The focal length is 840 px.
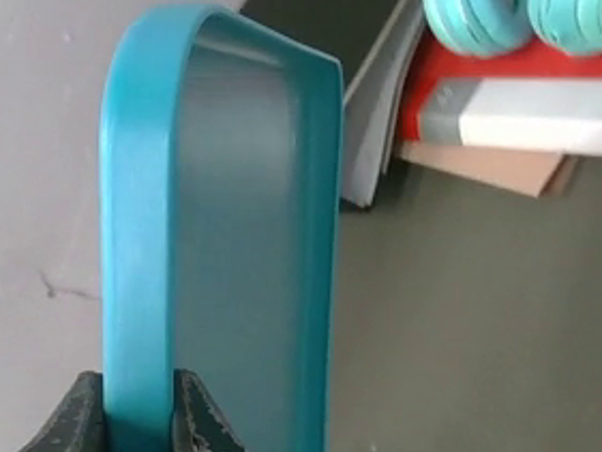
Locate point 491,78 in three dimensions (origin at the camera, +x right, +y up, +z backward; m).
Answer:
(0.131, 0.103, -0.624)

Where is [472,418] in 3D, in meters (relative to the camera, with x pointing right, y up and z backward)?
(0.110, -0.126, -0.564)

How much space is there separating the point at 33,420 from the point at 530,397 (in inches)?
22.53

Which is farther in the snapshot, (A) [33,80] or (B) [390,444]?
(A) [33,80]

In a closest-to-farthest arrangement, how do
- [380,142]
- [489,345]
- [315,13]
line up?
[489,345] < [380,142] < [315,13]

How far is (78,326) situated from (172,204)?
83.0cm

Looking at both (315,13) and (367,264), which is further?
(315,13)

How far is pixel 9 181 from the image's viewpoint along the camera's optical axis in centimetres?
83.5

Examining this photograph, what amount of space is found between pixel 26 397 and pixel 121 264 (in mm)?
838

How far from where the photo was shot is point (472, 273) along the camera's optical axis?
1.981ft

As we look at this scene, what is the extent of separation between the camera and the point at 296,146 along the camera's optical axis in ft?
0.767

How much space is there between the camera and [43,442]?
0.333ft

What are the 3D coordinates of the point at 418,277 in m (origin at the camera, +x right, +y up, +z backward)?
(0.085, -0.039, -0.641)

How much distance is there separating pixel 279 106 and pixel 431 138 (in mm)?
443

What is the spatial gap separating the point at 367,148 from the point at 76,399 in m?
0.545

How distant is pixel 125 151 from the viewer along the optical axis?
114mm

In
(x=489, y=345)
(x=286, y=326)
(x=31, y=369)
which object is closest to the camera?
(x=286, y=326)

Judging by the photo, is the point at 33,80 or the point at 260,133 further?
the point at 33,80

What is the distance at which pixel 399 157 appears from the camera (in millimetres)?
681

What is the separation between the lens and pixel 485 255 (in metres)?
0.601

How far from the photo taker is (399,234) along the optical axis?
671 millimetres

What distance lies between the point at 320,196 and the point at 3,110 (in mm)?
659

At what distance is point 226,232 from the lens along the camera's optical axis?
0.186m
